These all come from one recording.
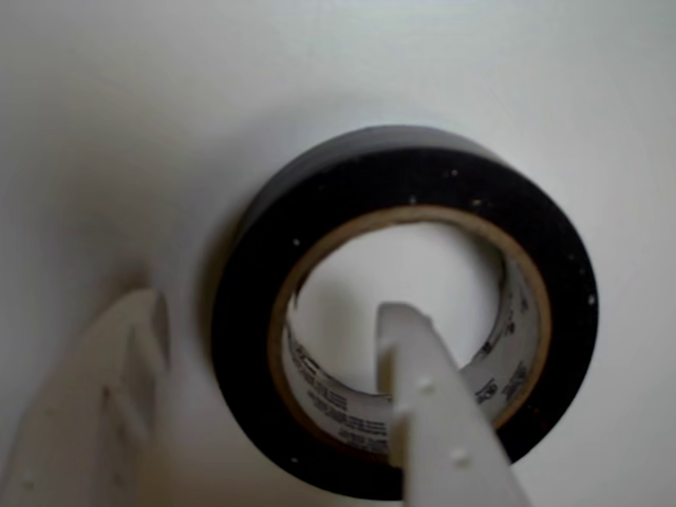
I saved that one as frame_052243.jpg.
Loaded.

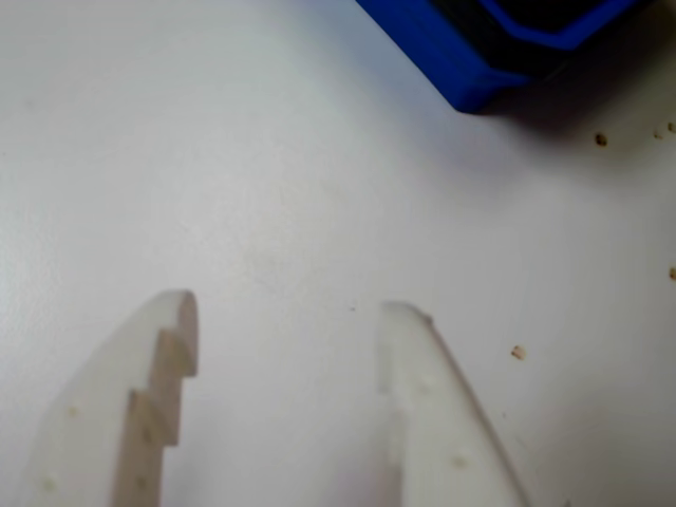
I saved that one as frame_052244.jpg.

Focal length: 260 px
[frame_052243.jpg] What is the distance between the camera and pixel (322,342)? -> 11.8cm
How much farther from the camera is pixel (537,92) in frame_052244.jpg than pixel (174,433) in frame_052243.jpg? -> 14.6cm
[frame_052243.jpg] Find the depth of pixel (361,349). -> 11.9cm
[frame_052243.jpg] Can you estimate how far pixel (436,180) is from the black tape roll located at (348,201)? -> 2.8cm
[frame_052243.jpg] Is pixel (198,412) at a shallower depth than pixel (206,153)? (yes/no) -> no
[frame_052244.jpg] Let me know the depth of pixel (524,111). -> 26.4cm
